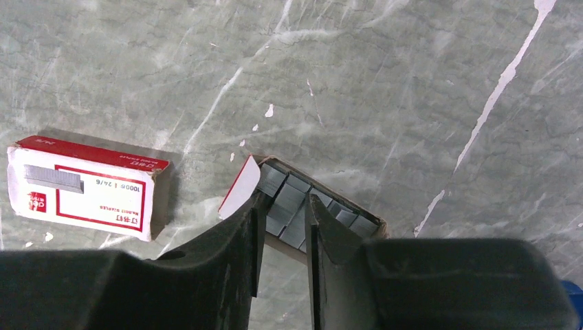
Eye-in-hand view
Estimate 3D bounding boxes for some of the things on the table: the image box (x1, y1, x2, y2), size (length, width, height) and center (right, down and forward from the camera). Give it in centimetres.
- red and white box: [8, 135, 170, 241], [7.0, 3.9, 1.8], [-9.8, 1.1, 15.0] cm

